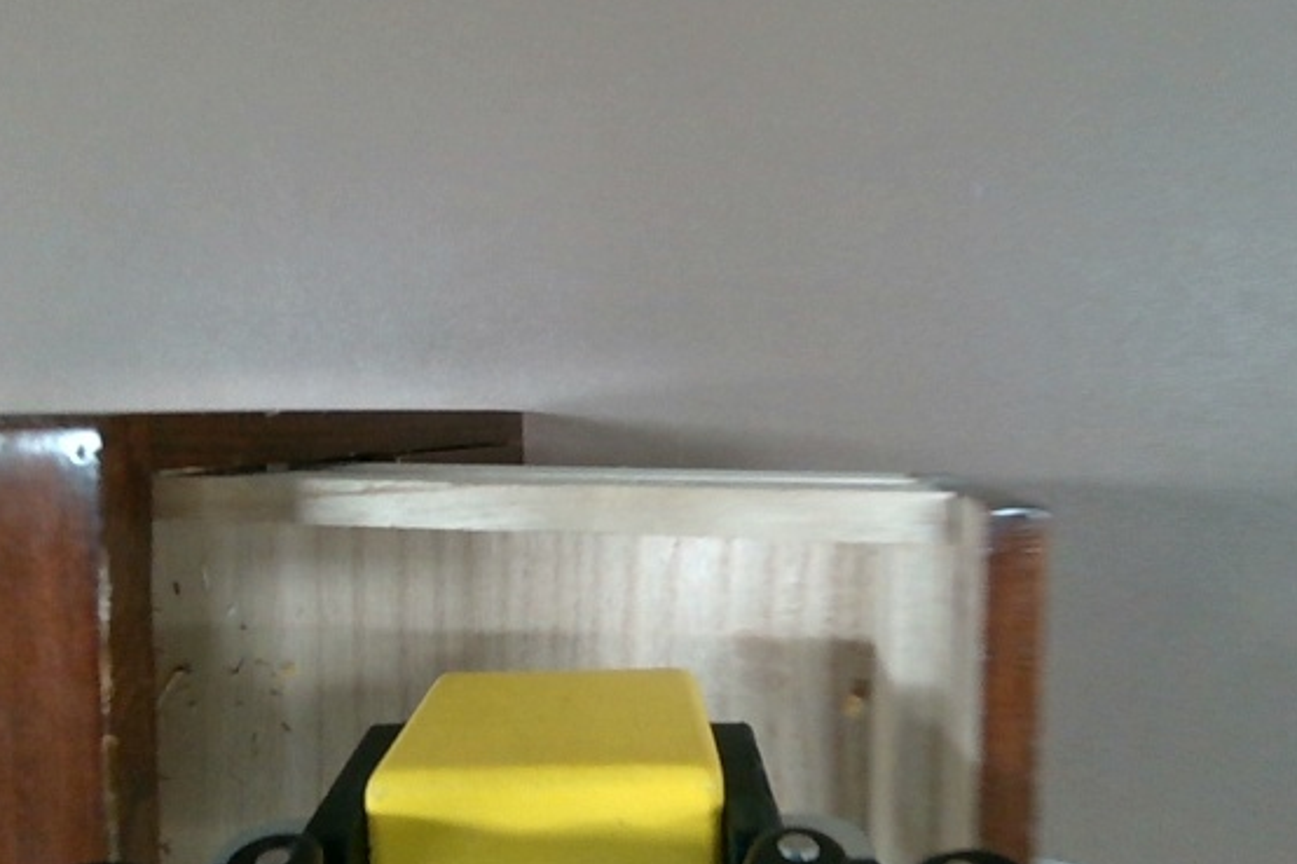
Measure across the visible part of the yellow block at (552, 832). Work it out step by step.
Real size ~ 4.8 cm
Edges: (368, 832), (719, 832)
Apparent size = 719 - 368 = 351 px
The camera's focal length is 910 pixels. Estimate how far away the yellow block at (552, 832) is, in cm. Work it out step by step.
Distance = focal length * real size / apparent size = 910 * 4.8 / 351 = 12.4 cm
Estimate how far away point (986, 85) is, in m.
0.31
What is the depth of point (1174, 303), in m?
0.30
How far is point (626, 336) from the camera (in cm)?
34.5
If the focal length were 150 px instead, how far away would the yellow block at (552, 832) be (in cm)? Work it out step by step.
Distance = focal length * real size / apparent size = 150 * 4.8 / 351 = 2.1 cm
